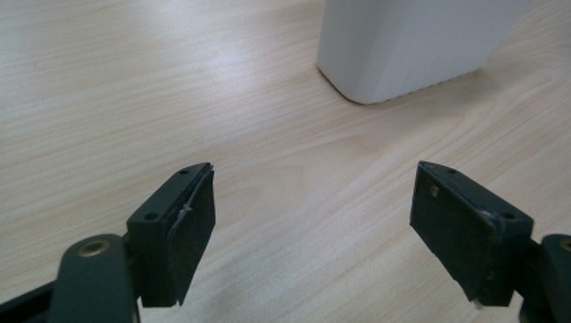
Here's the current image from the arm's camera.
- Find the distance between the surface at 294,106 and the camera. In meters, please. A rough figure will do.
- 0.21 meters.
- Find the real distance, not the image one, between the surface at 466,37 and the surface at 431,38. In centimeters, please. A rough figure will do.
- 4 centimeters.
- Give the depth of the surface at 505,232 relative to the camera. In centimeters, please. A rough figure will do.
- 6 centimeters.
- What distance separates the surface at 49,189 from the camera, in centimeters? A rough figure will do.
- 16 centimeters.
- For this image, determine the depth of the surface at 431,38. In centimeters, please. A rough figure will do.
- 18 centimeters.
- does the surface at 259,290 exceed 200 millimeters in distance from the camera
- No.
